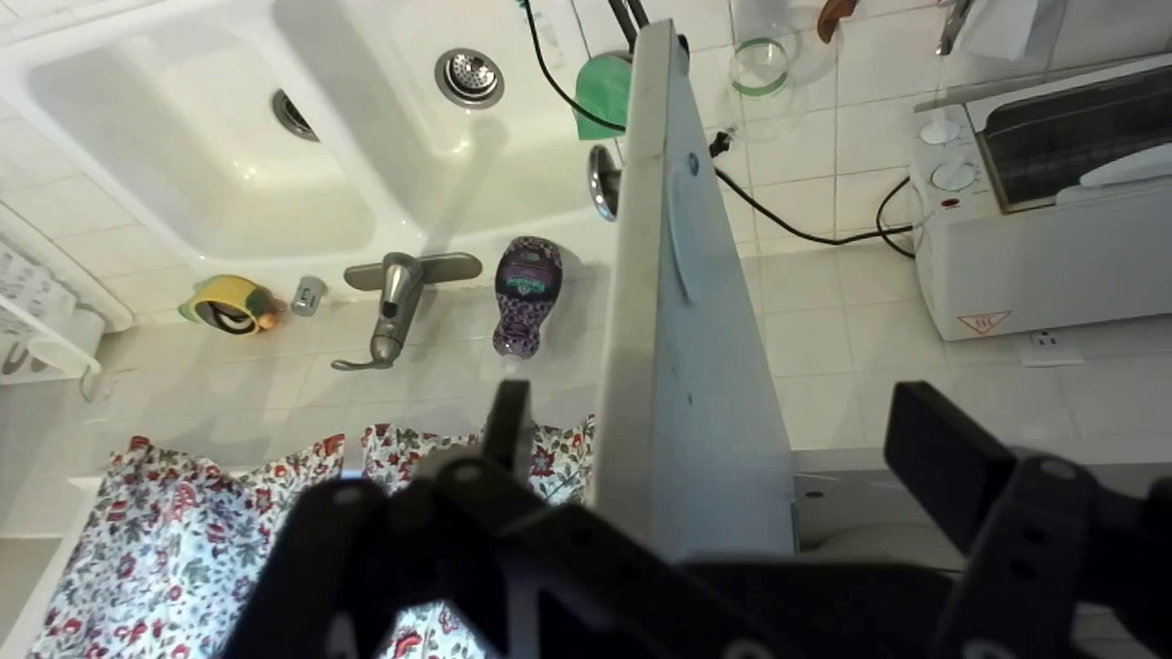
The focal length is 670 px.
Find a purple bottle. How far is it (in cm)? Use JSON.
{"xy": [526, 293], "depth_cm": 100.0}
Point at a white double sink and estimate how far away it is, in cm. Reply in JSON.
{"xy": [348, 137], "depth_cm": 97.6}
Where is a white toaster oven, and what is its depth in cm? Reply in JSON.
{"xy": [1035, 247], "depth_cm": 70.2}
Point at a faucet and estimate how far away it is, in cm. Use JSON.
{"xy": [394, 307], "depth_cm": 92.1}
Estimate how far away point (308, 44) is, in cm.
89.7
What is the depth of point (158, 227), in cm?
113.3
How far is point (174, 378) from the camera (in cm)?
128.4
